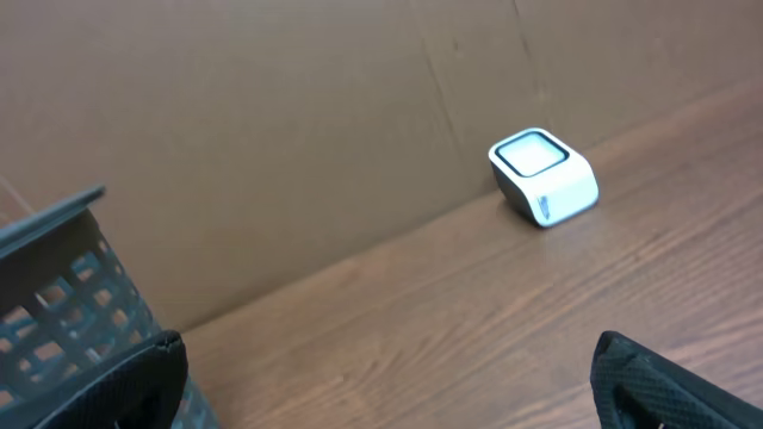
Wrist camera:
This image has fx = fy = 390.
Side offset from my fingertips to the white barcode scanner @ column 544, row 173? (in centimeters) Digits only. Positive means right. 20.1
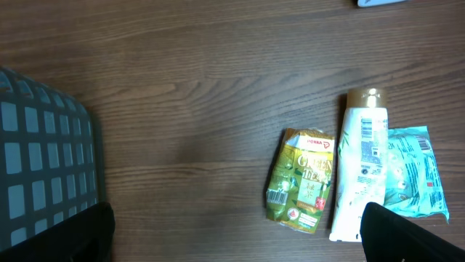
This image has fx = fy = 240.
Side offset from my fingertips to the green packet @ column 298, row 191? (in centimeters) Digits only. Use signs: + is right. 8.6
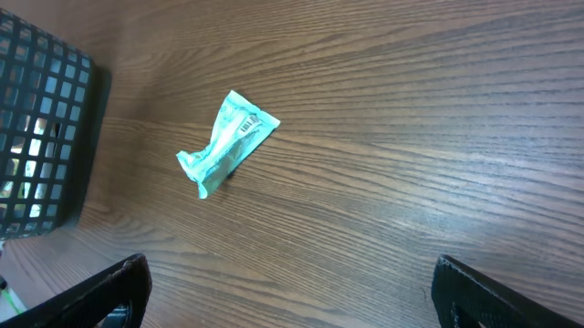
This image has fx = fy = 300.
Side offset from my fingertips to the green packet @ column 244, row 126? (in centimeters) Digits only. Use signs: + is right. -5.4
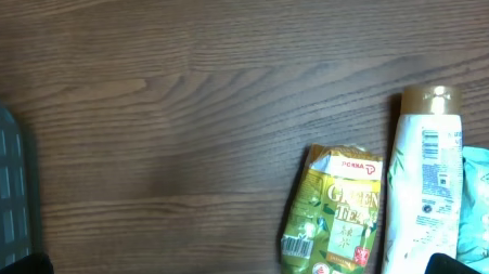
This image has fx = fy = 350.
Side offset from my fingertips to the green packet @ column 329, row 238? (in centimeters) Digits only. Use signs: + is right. 8.5
